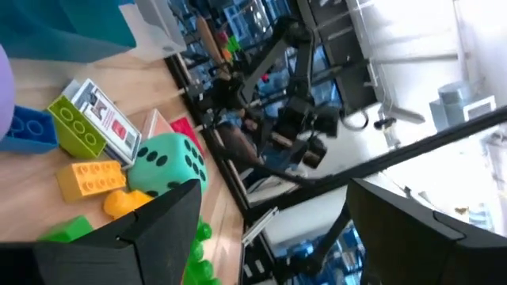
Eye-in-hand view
Operator: To approach the blue brick at column 30, row 138 from the side away from the cyan dotted die at column 169, row 161, do I come in from the left or right, in the camera view?
Robot: left
Operator: Could a small leftward step, from the camera's view, help line the gripper up with the cyan dotted die at column 169, row 161?
Robot: yes
Operator: After a vertical cut through the gripper's center, which piece, right or left, should I keep to get rid of the blue brick at column 30, row 138?
Robot: right
